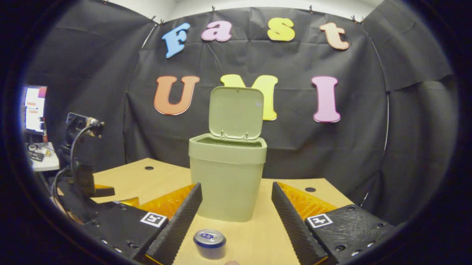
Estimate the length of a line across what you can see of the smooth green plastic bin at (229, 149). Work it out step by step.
Real span ≈ 18.6 cm
Opposite edges: (188, 152), (265, 155)
Span in pixels = √((265 − 188)² + (155 − 152)²) = 77 px
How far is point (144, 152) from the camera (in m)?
0.901
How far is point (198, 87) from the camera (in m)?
0.900
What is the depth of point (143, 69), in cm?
89.8
